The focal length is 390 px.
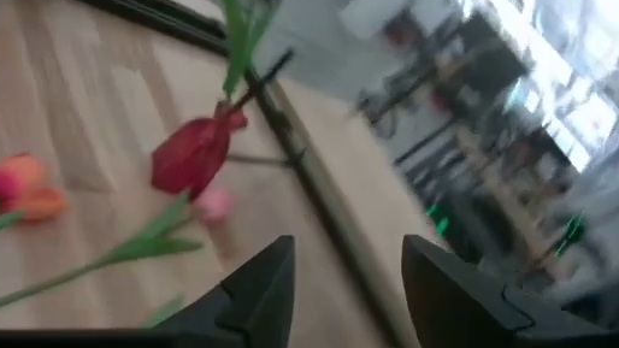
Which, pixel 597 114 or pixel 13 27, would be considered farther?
pixel 597 114

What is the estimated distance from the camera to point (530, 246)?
279.1 cm

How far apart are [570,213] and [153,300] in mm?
3539

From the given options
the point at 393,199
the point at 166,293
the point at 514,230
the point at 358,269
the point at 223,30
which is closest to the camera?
the point at 166,293

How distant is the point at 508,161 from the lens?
3.176m

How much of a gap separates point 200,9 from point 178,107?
0.309 m

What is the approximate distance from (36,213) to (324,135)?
26.5cm

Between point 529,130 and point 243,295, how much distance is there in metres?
3.548

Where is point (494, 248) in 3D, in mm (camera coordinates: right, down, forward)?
(1408, 569, 2936)

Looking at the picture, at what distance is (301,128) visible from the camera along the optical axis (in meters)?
0.393

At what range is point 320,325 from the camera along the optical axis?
0.463m

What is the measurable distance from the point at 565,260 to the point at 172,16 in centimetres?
306.7

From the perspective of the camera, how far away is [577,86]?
301.9cm

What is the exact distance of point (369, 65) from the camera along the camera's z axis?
3.861 meters

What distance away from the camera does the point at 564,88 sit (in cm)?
305.4

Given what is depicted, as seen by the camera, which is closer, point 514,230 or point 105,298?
point 105,298

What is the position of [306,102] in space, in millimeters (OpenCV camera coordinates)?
(-3, -80, 440)

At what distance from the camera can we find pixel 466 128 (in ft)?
10.493

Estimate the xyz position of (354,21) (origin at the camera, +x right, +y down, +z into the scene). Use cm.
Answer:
(45.6, -154.3, 395.7)

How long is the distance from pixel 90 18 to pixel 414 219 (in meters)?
0.474

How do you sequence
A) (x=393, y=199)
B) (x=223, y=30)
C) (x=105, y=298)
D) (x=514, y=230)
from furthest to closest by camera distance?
(x=514, y=230)
(x=223, y=30)
(x=393, y=199)
(x=105, y=298)

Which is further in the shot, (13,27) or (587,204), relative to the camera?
(587,204)

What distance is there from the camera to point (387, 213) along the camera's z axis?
1.377 feet
